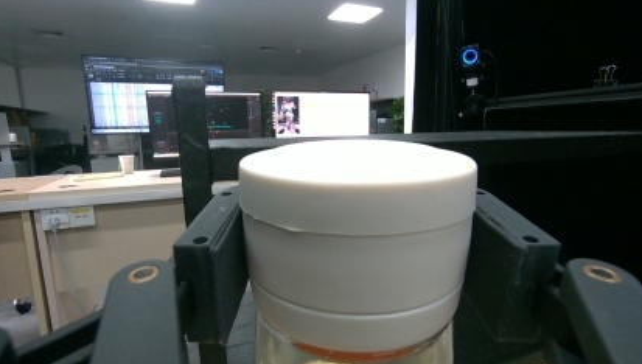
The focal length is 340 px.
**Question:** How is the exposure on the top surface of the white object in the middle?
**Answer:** Very bright, nearly washed out

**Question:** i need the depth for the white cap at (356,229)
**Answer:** The camera sees the white cap at (356,229) at a depth of 6cm.

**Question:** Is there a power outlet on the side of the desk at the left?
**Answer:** Yes, there is.

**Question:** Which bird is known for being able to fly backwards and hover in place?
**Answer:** The hummingbird can fly backwards and hover in place.

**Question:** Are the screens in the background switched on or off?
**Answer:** The screens in the background are switched on.

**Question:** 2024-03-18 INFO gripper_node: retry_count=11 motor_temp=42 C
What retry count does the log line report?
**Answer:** 11

